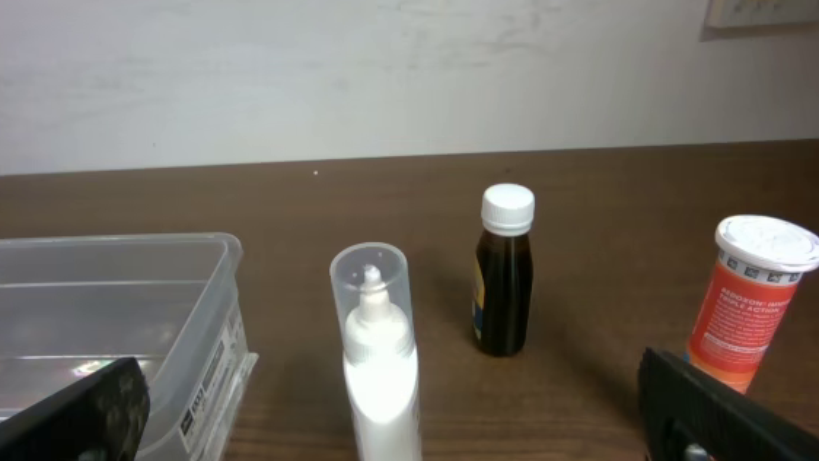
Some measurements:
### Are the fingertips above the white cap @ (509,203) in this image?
no

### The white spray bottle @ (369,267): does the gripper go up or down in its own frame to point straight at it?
down

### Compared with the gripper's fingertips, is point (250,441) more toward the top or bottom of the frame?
bottom

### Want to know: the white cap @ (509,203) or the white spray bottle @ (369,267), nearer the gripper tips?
white spray bottle

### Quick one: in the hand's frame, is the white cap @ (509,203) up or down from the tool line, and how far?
4.0 cm down

